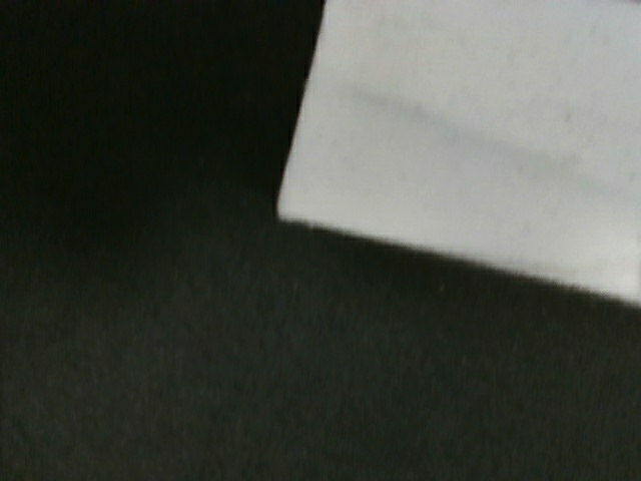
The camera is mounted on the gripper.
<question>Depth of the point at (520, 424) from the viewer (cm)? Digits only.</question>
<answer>13.2</answer>
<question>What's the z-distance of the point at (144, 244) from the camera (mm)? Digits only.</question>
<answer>133</answer>
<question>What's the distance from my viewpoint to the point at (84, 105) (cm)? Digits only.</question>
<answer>13.3</answer>
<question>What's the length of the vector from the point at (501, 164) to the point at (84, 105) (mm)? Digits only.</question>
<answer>88</answer>
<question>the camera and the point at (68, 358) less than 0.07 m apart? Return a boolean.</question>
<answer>False</answer>
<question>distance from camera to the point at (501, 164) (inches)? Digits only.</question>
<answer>4.2</answer>
